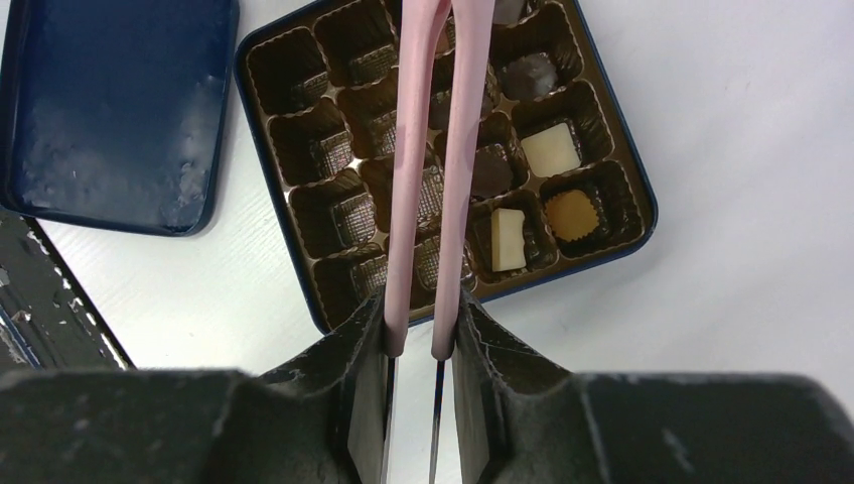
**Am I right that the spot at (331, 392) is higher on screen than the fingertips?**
No.

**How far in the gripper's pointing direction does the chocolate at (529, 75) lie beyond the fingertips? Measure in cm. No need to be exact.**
15 cm.

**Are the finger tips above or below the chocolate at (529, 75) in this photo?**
Below.

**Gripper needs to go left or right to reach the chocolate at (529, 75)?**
Right.

